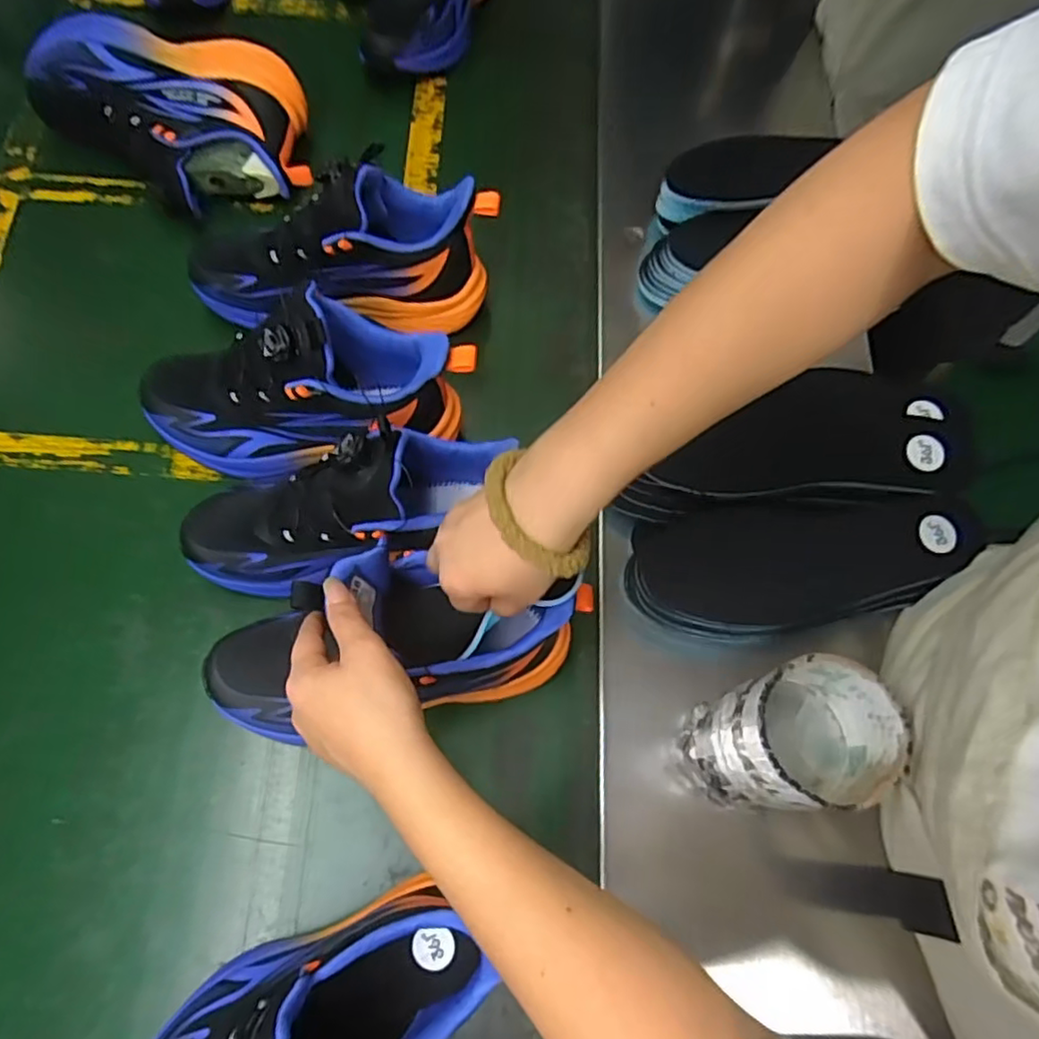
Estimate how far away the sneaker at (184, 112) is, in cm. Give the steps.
Edge pixels: (23, 76), (307, 129)
Actual size across the line of sight ~ 27.1 cm
Size in the image = sqrt((307 - 23)**2 + (129 - 76)**2) = 289 px
Focal length ~ 640 px
Depth = focal length * actual size / size in the image = 640 * 27.1 / 289 = 60.0 cm
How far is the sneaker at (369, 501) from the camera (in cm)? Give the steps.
Edge pixels: (183, 555), (517, 443)
Actual size across the line of sight ~ 25.6 cm
Size in the image = sqrt((517 - 183)**2 + (555 - 443)**2) = 352 px
Depth = focal length * actual size / size in the image = 640 * 25.6 / 352 = 46.5 cm
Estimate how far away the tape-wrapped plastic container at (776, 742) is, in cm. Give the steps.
Edge pixels: (675, 739), (909, 739)
Actual size across the line of sight ~ 14.5 cm
Size in the image = 909 - 675 = 234 px
Depth = focal length * actual size / size in the image = 640 * 14.5 / 234 = 39.7 cm
